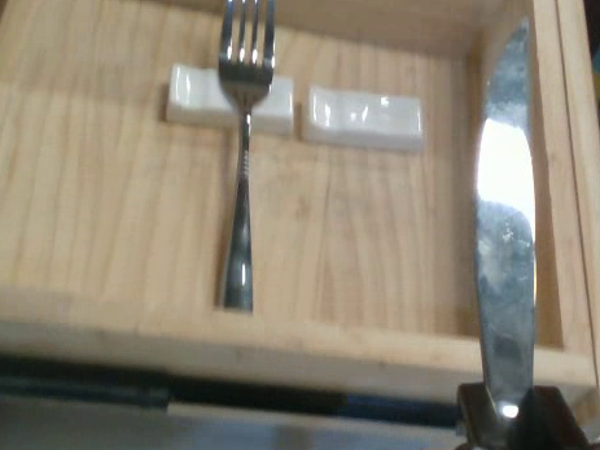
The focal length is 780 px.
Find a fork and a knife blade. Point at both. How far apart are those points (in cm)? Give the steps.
Fork: pixel (245, 74), depth ~ 46.9 cm
Knife blade: pixel (504, 218), depth ~ 18.3 cm
Gap across the image ~ 15.6 cm
Depth gap = 46.9 - 18.3 = 28.6 cm
Total distance = sqrt(gap across the image**2 + depth gap**2) = sqrt(15.6**2 + 28.6**2) = 32.6 cm
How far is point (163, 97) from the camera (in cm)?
48.3
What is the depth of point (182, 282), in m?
0.43
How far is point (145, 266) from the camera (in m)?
0.43
